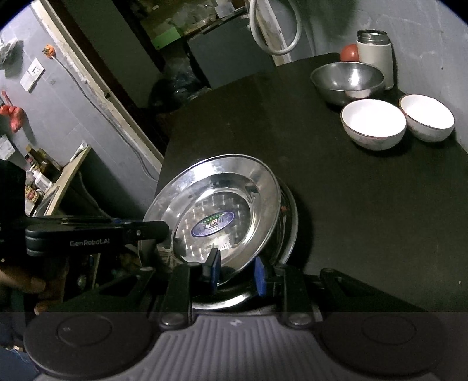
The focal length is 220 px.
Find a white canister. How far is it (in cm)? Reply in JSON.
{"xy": [374, 47], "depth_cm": 23.0}
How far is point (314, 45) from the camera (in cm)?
58.7
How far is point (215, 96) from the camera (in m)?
0.519
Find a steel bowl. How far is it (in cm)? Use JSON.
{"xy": [342, 83], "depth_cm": 30.2}
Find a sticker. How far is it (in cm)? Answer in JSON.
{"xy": [215, 222], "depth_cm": 20.4}
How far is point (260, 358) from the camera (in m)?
0.040
